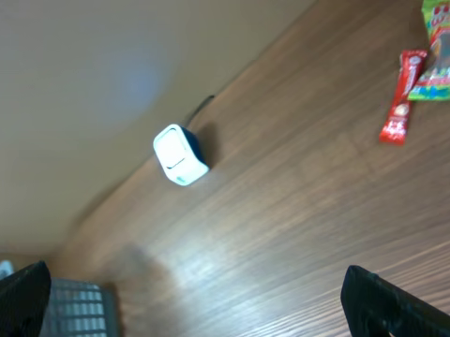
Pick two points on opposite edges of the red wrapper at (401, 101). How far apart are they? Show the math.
Real size ≈ 15.5 cm
Endpoints: (391, 142), (414, 50)
Size in pixels = √((414 − 391)² + (142 − 50)²) = 95 px
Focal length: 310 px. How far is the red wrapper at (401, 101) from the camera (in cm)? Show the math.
Depth = focal length × real size / size in pixels = 310 × 15.5 / 95 = 50.6 cm
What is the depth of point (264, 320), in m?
0.534
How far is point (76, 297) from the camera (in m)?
0.743
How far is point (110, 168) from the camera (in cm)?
87.9
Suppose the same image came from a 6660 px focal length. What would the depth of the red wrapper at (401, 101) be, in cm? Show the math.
Depth = focal length × real size / size in pixels = 6660 × 15.5 / 95 = 1086.6 cm
